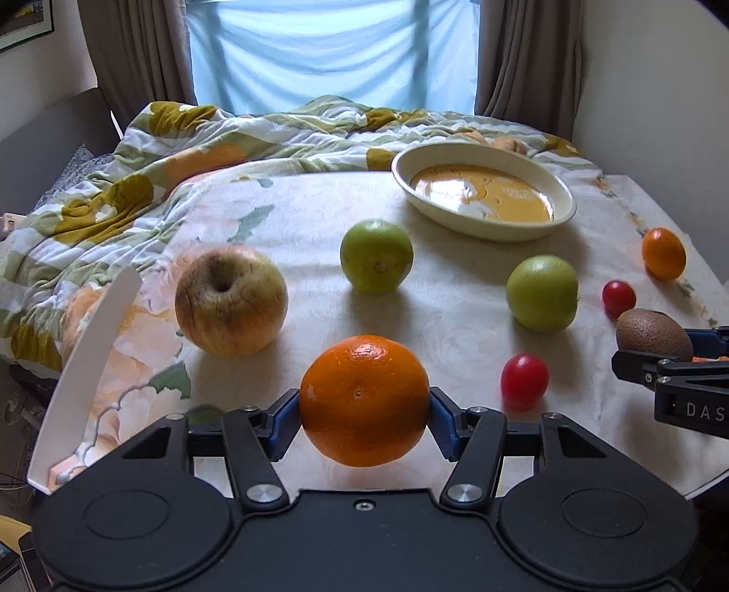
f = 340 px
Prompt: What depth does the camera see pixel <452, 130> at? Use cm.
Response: 90 centimetres

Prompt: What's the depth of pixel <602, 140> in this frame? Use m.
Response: 0.91 metres

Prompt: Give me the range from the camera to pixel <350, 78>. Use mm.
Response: 1211 millimetres

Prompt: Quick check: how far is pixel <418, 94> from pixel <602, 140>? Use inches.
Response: 32 inches

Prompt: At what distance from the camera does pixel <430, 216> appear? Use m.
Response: 0.29 metres

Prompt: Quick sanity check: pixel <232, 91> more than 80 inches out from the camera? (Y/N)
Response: N

